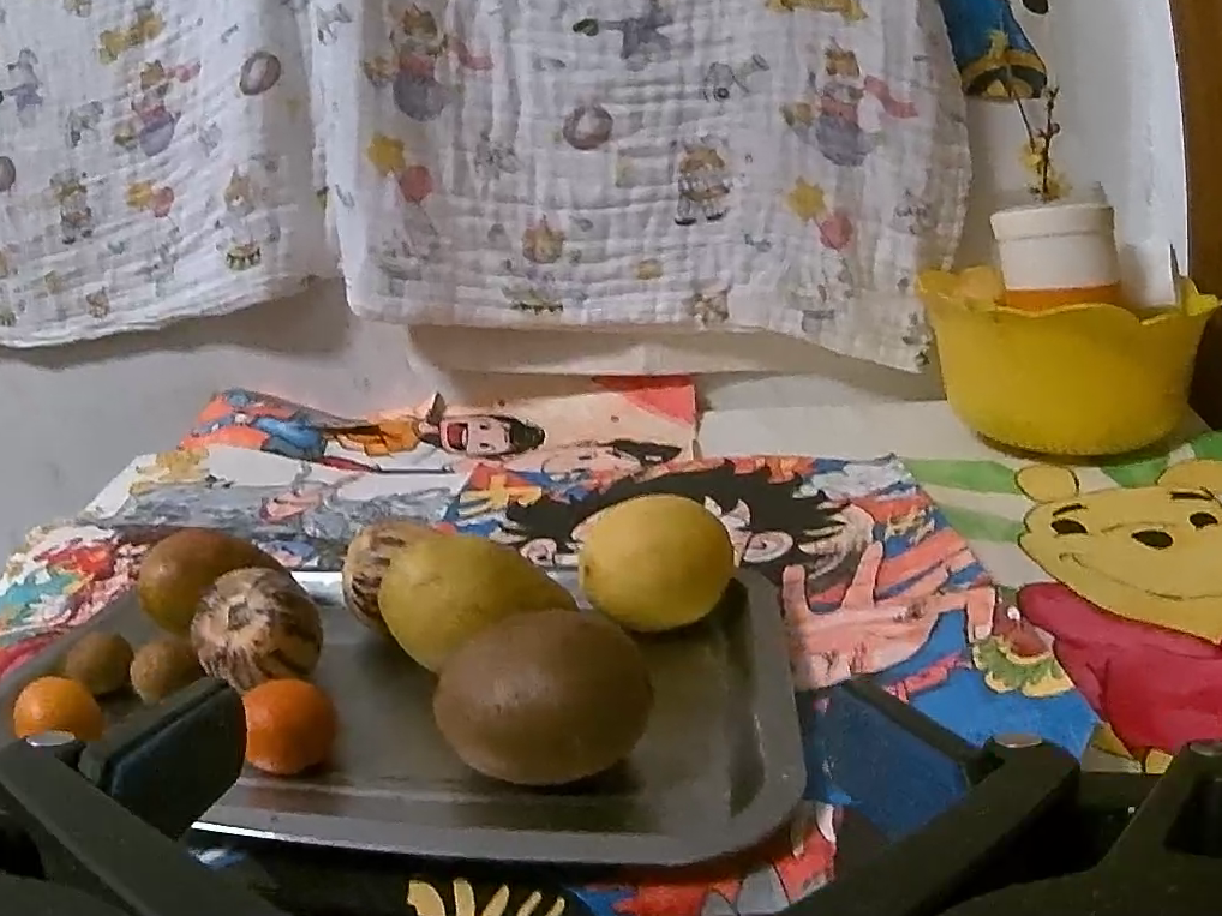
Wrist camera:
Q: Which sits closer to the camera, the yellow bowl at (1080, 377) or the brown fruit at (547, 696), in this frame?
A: brown fruit
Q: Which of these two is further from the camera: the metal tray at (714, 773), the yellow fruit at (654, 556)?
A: yellow fruit
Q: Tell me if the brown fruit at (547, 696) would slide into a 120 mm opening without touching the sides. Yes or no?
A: Yes
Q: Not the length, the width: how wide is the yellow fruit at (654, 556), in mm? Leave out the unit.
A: 61
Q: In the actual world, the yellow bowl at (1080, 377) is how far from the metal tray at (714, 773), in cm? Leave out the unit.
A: 34.4
